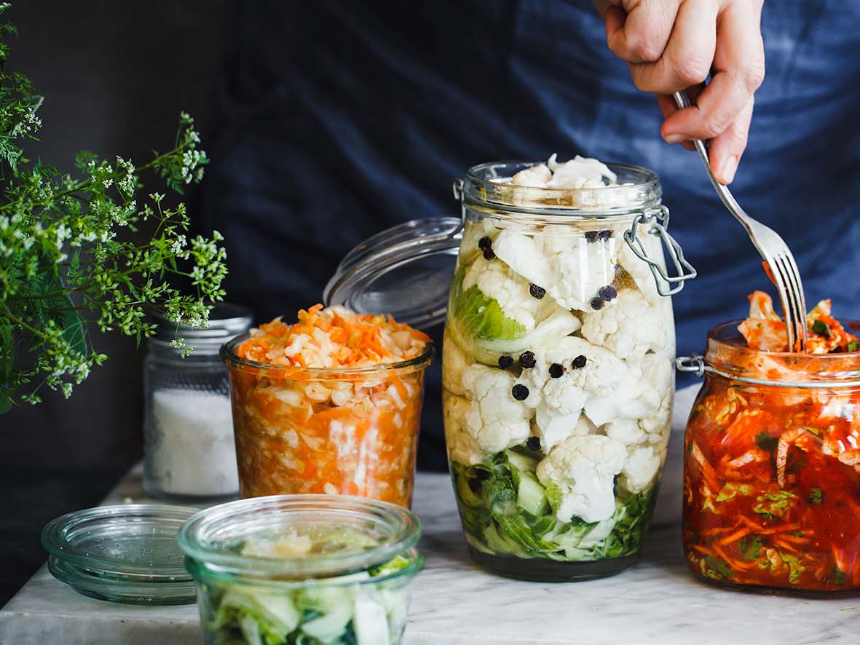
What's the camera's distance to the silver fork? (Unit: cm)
I'd say 82.6 cm.
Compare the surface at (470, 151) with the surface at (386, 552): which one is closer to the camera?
Going with the surface at (386, 552).
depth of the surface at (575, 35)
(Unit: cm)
Estimated at 97.9 cm.
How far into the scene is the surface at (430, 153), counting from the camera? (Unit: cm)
Roughly 101.8 cm.
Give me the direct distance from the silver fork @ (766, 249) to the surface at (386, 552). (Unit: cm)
Around 25.2 cm, point to point.
